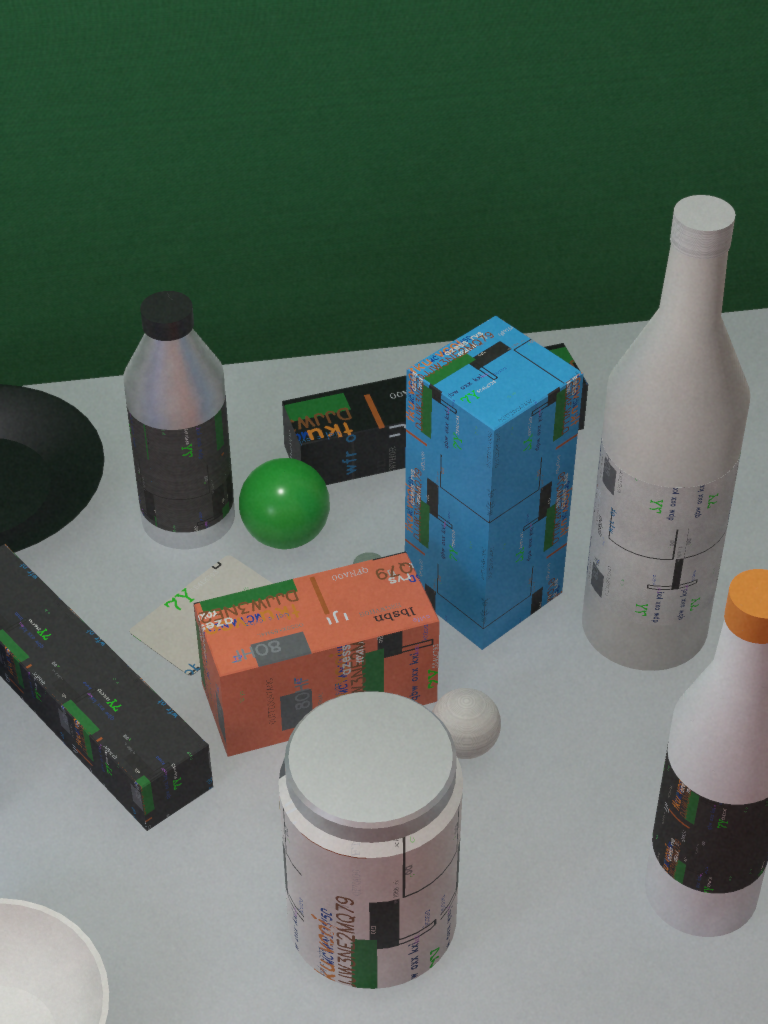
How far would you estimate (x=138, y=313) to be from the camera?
4.613 feet

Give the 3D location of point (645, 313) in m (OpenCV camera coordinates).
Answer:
(0.208, -0.158, 1.487)

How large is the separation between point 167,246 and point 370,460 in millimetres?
270

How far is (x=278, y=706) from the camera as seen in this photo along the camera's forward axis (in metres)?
1.041

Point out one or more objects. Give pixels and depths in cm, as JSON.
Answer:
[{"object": "bottle", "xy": [717, 780], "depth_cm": 88.4}]

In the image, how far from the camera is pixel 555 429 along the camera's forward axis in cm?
103.4

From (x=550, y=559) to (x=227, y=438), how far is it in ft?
0.689

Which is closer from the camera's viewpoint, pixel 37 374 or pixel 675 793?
pixel 675 793

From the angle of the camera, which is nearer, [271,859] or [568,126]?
[271,859]

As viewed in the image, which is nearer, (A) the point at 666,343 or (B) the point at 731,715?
(B) the point at 731,715

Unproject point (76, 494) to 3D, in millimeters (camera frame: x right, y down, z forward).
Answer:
(-195, -11, 1188)

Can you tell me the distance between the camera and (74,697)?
1038mm

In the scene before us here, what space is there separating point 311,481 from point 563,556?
0.160 m

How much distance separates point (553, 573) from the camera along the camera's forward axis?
1.125m

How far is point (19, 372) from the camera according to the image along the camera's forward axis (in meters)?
1.427

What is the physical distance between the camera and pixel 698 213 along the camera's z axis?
0.918m

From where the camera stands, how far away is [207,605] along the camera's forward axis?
1.044 m

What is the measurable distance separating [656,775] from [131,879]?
296mm
